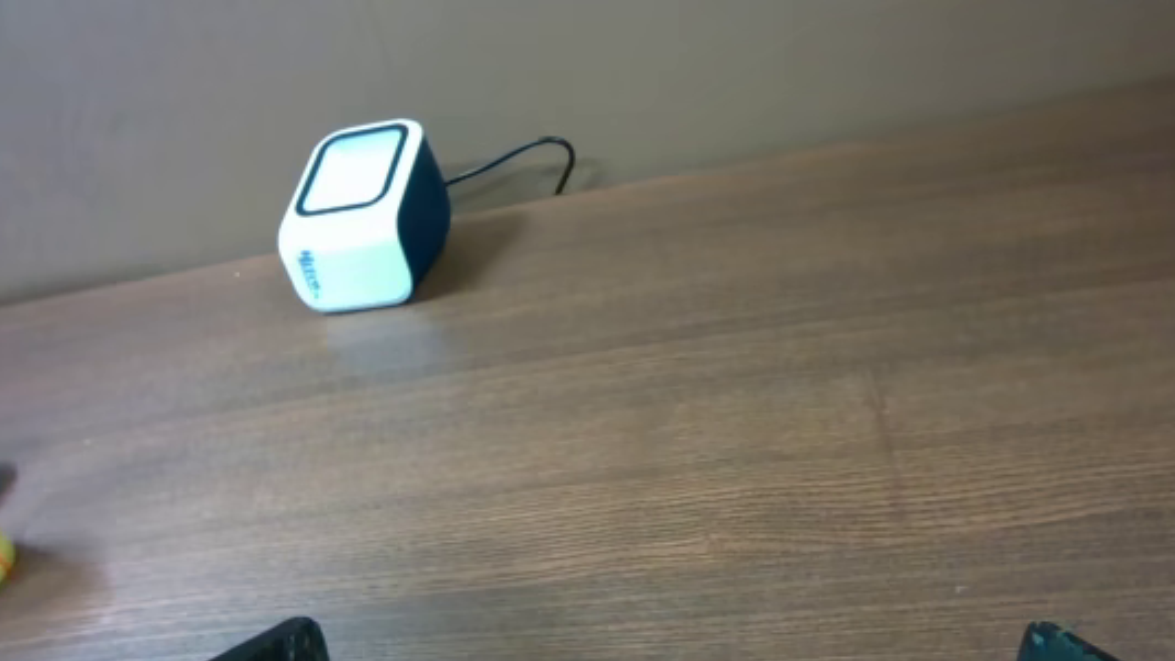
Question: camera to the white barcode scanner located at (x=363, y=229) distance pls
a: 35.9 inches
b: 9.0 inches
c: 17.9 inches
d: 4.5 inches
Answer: c

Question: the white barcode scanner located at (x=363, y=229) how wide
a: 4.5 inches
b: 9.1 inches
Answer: a

